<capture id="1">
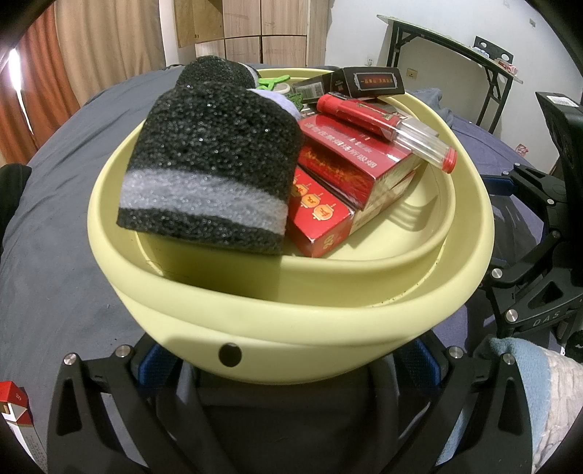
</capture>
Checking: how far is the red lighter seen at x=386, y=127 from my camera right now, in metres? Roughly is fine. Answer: 0.08 metres
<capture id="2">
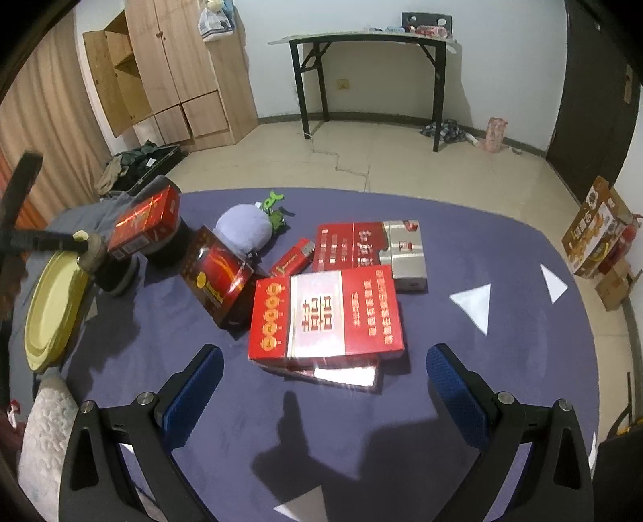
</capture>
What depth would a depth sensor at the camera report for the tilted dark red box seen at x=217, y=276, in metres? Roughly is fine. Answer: 0.21 metres
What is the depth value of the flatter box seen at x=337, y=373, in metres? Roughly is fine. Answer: 0.16 metres
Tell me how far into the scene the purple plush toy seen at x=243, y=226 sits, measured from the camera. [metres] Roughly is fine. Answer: 0.24 metres
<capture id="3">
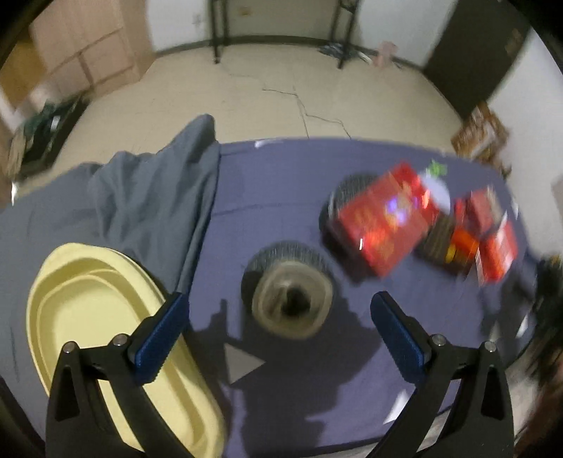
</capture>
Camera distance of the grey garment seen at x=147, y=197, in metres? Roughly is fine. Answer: 0.19 metres
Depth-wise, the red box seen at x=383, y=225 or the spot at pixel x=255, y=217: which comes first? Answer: the red box seen at x=383, y=225
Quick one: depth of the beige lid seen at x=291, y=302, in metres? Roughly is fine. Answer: 0.11 metres
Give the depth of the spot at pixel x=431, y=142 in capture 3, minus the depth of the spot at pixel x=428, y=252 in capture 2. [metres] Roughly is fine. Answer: 0.76 metres
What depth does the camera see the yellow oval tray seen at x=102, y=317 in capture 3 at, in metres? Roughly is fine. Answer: 0.15 metres
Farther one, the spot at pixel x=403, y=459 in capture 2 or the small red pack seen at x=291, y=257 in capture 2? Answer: the small red pack seen at x=291, y=257 in capture 2
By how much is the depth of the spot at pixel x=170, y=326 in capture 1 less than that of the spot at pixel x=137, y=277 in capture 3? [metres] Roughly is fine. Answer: 0.09 metres
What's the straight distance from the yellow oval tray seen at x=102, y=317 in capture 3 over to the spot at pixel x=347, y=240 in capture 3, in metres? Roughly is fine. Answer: 0.24 metres
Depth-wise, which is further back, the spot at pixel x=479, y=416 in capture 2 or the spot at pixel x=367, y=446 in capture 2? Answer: the spot at pixel x=367, y=446 in capture 2
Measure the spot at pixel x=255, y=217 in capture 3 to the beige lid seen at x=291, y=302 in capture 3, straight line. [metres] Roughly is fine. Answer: 0.11 metres
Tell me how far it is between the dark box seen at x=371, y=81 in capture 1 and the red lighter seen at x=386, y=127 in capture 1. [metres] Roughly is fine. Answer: 0.05 metres
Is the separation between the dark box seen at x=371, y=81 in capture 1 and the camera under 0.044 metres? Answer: no
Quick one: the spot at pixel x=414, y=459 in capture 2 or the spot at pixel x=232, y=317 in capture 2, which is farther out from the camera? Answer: the spot at pixel x=232, y=317 in capture 2
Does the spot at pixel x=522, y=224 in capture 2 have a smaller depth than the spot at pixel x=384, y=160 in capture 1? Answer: no
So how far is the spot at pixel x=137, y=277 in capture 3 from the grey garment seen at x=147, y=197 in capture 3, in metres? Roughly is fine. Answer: 0.08 metres
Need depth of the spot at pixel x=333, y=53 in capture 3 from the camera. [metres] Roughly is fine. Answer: 1.19 metres
